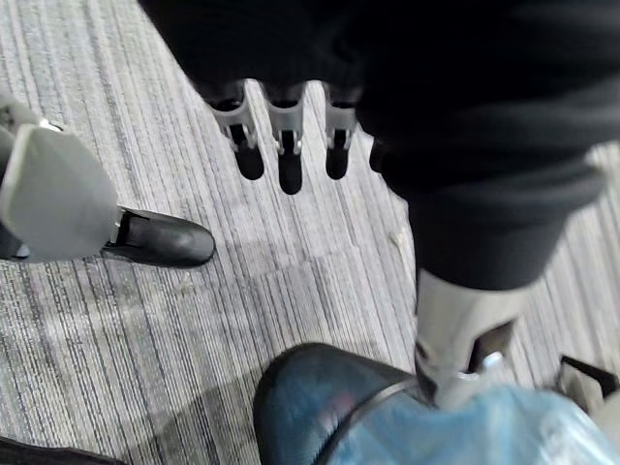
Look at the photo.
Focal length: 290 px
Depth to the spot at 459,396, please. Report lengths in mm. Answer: That's 81 millimetres.
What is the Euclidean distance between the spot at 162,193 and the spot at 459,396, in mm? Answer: 415 millimetres
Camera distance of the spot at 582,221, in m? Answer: It's about 0.757 metres away.
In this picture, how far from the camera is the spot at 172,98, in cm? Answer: Depth: 40.8 centimetres.
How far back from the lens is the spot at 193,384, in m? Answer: I'd estimate 0.378 metres.
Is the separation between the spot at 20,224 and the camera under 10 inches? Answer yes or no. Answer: yes
